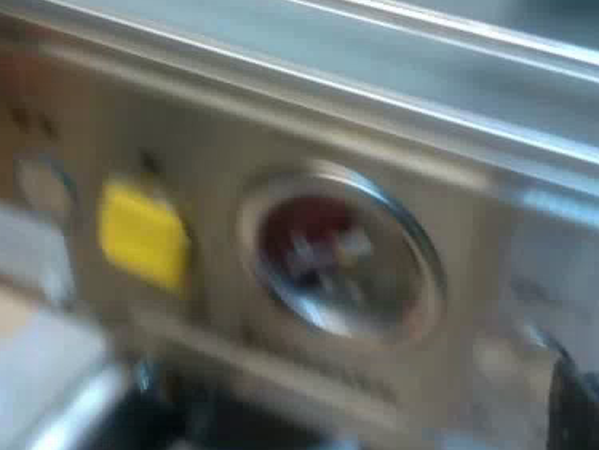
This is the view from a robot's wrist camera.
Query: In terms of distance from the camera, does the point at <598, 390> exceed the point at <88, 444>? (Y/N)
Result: N.
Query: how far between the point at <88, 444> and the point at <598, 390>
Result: Around 14.5 inches.
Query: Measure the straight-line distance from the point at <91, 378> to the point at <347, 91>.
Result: Around 13.0 inches.
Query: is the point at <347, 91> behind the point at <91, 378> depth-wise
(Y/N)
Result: N.
